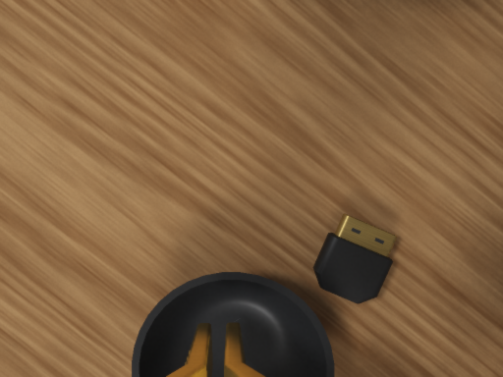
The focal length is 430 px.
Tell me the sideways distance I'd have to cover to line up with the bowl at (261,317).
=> 0.7 in right
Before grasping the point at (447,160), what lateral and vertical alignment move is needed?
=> 3.8 in right and 2.5 in up
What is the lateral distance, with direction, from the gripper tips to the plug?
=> 2.2 in right
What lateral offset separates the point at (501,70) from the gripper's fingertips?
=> 4.7 in right
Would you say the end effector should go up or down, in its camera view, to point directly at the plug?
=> Up
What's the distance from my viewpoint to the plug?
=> 7.1 in
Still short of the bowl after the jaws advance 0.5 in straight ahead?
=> Yes
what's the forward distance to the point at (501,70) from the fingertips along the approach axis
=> 1.7 in
